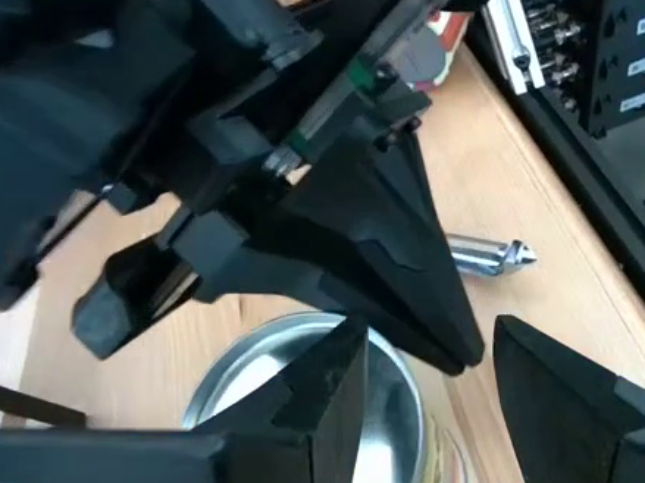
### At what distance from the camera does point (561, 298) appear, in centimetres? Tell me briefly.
In this image, the depth of point (561, 298) is roughly 21.1 cm.

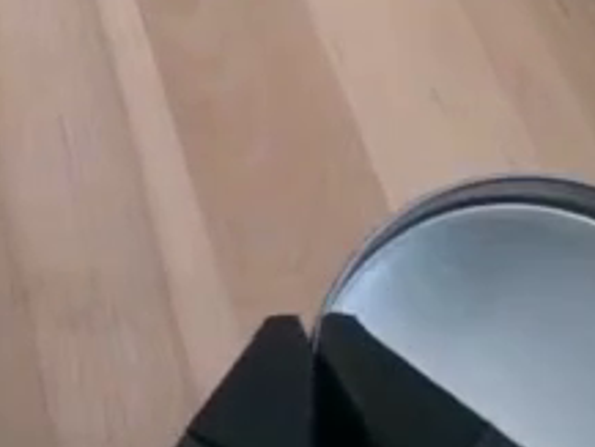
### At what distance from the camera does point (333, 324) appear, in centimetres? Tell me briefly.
In this image, the depth of point (333, 324) is roughly 10.4 cm.

